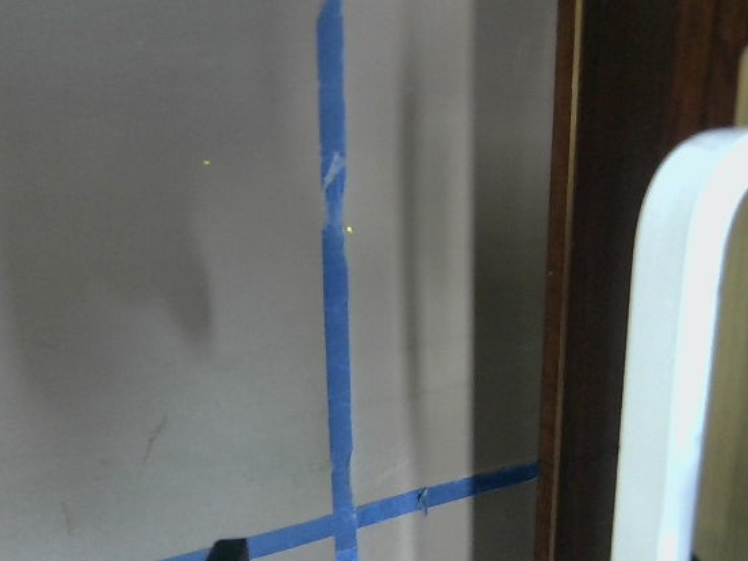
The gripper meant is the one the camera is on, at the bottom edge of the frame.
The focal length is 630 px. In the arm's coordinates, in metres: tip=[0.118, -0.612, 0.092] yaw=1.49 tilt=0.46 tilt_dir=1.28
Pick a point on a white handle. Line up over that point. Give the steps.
White handle: at (668, 403)
Going straight down, the gripper lands at: (310, 425)
Offset right in the picture ≈ 0.036 m
Offset up in the picture ≈ 0.044 m
Picture right, in the arm's axes = (cos(yaw), sin(yaw)) = (cos(1.49), sin(1.49)) = (0.081, 0.997)
Picture up, in the arm's axes = (-sin(yaw), cos(yaw)) = (-0.997, 0.081)
Move = offset right × picture right + offset up × picture up = 0.036 × (0.081, 0.997) + 0.044 × (-0.997, 0.081) = (-0.041, 0.039) m
Goal = tip + move = (0.118, -0.612) + (-0.041, 0.039) = (0.077, -0.573) m
Distance to move = √((-0.041)² + 0.039²) = 0.057 m
Lined up before moving (within 0.02 m)? 0.057 ≥ 0.02, so no
